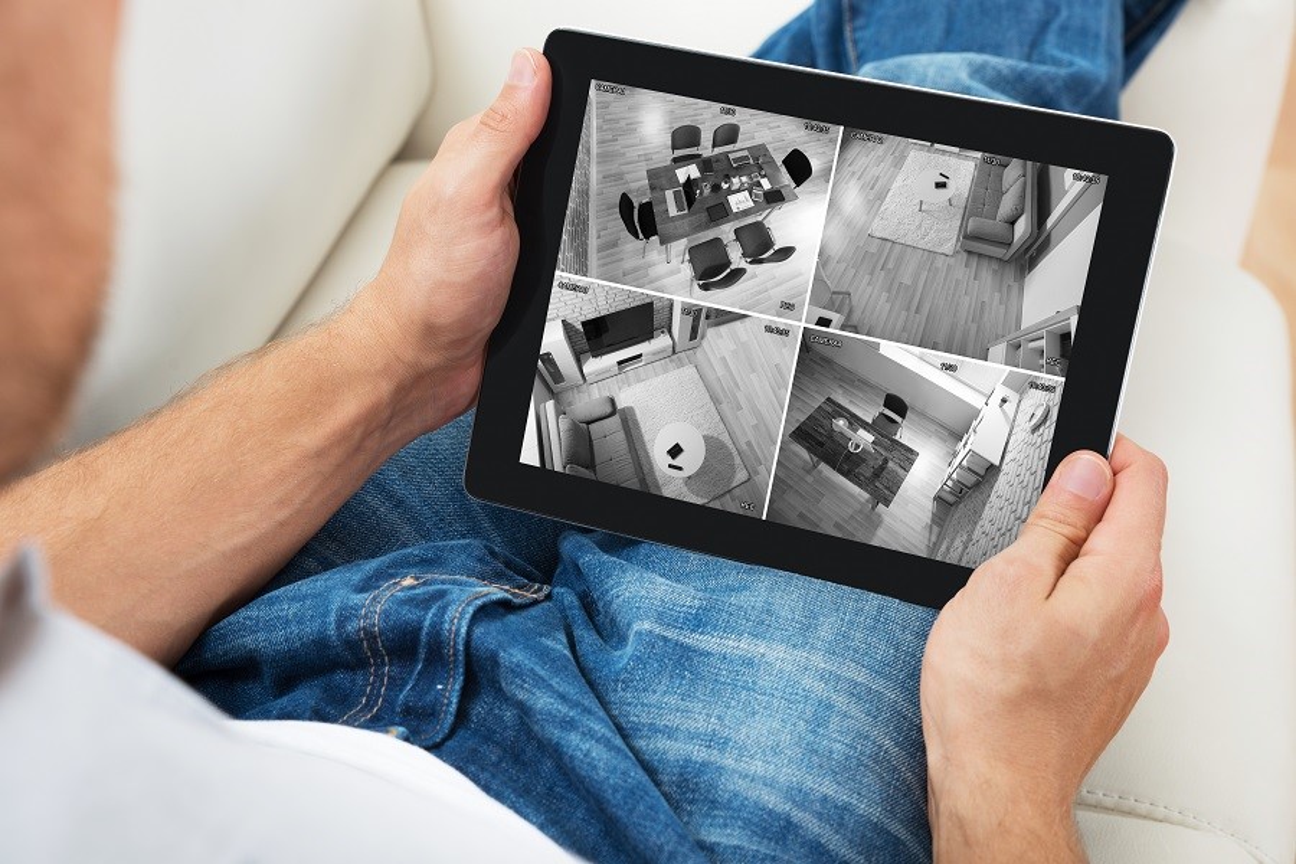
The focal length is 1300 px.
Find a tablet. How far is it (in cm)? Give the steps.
Position in the image: (811, 313)
Opposite edges: (500, 324), (1139, 301)
Size in pixels = sqrt((1139 - 500)**2 + (324 - 301)**2) = 639 px
Actual size ~ 24.7 cm
Depth = focal length * actual size / size in pixels = 1300 * 24.7 / 639 = 50.3 cm
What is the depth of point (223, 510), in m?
0.530
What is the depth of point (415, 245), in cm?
54.9
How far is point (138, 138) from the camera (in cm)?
55.0
